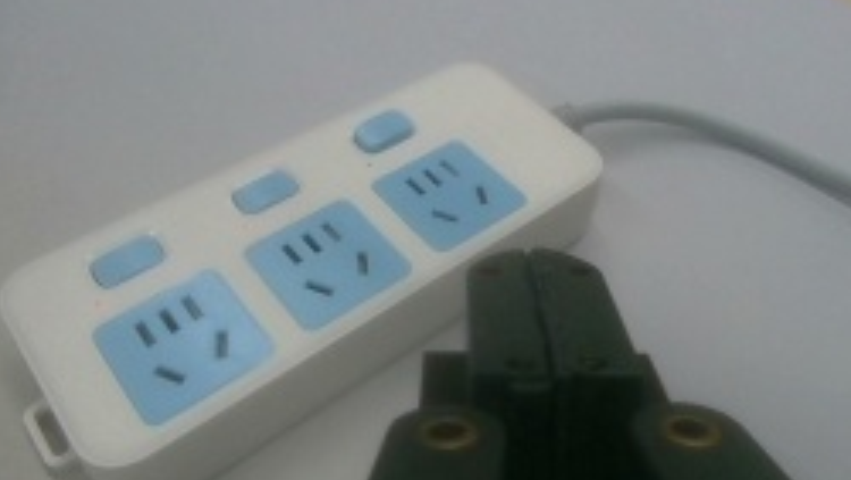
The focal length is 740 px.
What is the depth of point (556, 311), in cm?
9.7
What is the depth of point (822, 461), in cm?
20.5
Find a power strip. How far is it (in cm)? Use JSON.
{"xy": [219, 308], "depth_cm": 19.0}
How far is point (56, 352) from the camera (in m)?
0.179
